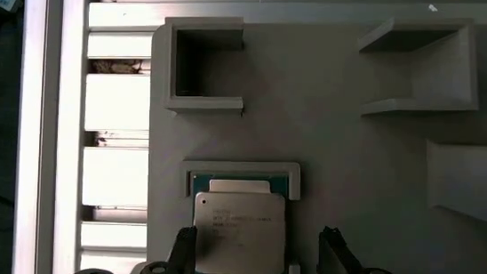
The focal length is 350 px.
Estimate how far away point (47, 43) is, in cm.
19.5
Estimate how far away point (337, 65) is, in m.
0.182
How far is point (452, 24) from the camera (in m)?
0.143
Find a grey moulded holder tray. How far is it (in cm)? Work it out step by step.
Pixel: (441, 47)
Opposite edges: (415, 21), (420, 112)
Size in the image = sqrt((420 - 415)^2 + (112 - 21)^2) = 91 px
Physical size: about 3.8 cm
Depth = focal length * physical size / size in the image = 350 * 3.8 / 91 = 14.6 cm
